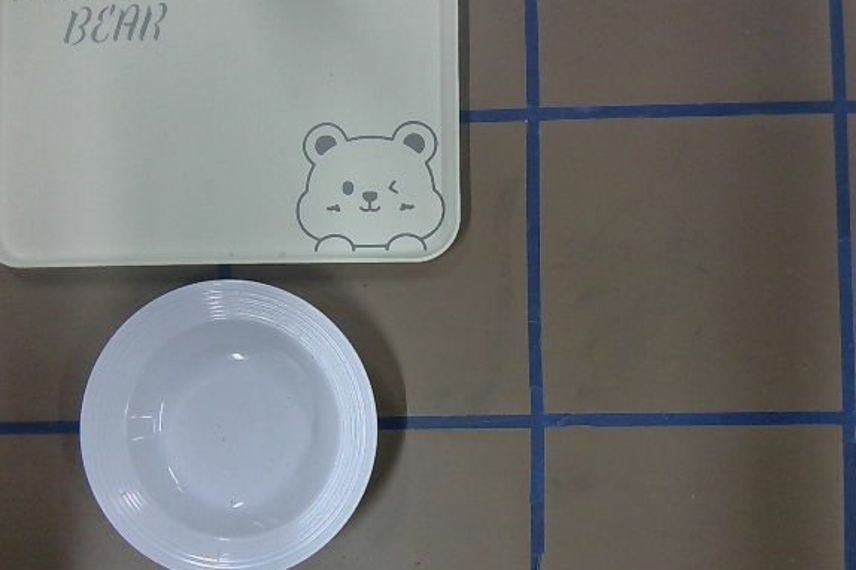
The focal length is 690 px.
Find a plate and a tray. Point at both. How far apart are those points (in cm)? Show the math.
Plate: at (230, 420), depth ≈ 53.6 cm
Tray: at (184, 126), depth ≈ 54.2 cm
Offset across the image ≈ 23.4 cm
Depth offset = 54.2 − 53.6 = 0.6 cm
Total distance = √(offset across the image² + depth offset²) = √(23.4² + 0.6²) = 23.4 cm
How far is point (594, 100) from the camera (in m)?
0.54
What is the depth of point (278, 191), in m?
0.54
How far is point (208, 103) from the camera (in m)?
0.54
